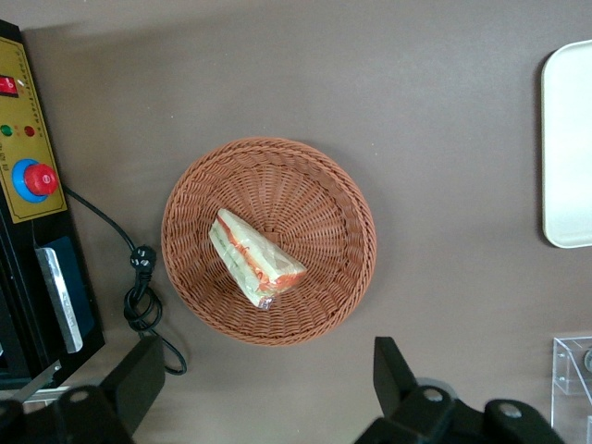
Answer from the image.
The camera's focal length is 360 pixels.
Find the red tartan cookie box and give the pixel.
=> Red tartan cookie box not found.
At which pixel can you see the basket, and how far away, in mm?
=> (327,199), 508mm
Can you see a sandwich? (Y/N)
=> Y.
